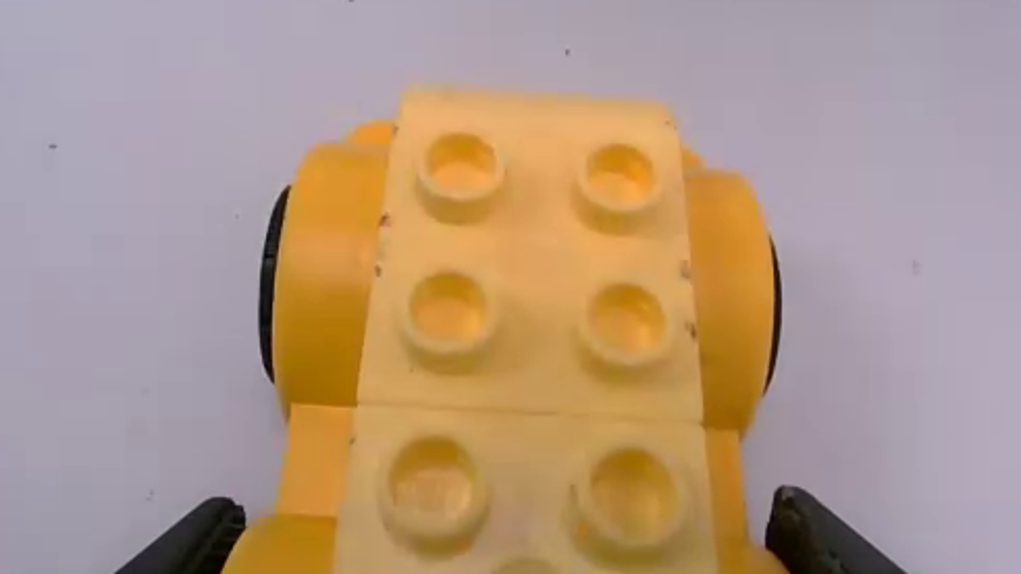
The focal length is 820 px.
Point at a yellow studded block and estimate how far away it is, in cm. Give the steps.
Location: (529, 292)
Opposite edges: (376, 246), (689, 262)
Size in pixels = √((689 − 376)² + (262 − 246)²) = 313 px
True size ≈ 2.8 cm
Distance = focal length × true size / size in pixels = 820 × 2.8 / 313 = 7.3 cm
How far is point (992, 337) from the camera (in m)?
0.128
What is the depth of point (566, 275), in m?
0.073
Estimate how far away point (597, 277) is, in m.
0.073
